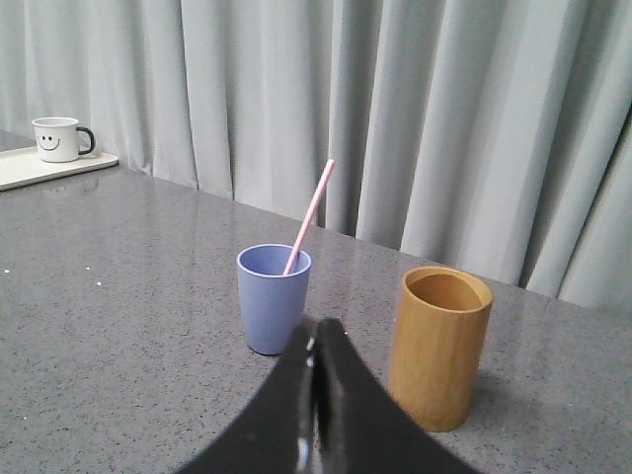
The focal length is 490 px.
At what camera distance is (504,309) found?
659mm

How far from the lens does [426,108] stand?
75.6 cm

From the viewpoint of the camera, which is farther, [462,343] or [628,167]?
[628,167]

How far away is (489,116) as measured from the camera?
711mm

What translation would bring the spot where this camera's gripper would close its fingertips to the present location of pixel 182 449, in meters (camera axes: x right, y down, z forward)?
(-0.112, 0.155, 0.292)

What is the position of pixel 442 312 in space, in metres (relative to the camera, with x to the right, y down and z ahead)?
(0.106, 0.071, 0.397)

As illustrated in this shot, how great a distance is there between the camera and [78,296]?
0.61m

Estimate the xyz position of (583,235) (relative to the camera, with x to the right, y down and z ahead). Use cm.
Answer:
(36.9, 1.3, 66.9)

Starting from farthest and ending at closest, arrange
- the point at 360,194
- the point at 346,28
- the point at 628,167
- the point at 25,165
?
1. the point at 25,165
2. the point at 360,194
3. the point at 346,28
4. the point at 628,167

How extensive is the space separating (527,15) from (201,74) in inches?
21.71

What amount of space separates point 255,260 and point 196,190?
1.725 ft

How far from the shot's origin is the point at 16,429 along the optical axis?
41.6 centimetres

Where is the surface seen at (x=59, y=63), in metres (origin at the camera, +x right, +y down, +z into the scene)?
(-0.583, -0.373, 1.130)

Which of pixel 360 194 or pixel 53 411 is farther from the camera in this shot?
pixel 360 194

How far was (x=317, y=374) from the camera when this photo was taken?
9.1cm

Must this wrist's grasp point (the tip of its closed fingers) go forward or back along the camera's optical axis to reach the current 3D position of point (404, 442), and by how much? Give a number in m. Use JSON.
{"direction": "back", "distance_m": 0.050}

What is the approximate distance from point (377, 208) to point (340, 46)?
27.0cm

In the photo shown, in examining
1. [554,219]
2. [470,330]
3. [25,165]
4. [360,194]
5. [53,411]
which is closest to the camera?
[470,330]

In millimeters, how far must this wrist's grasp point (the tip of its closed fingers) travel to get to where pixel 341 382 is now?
32

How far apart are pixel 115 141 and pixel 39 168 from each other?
0.17m

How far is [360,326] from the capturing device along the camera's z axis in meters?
0.60

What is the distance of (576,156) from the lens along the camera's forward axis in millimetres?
642

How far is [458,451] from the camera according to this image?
0.43 metres

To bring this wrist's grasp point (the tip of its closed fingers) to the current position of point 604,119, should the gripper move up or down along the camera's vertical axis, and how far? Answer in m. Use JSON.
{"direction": "up", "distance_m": 0.162}

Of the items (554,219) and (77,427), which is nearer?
(77,427)

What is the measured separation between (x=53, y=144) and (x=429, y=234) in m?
0.85

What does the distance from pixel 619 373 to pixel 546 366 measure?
0.08 metres
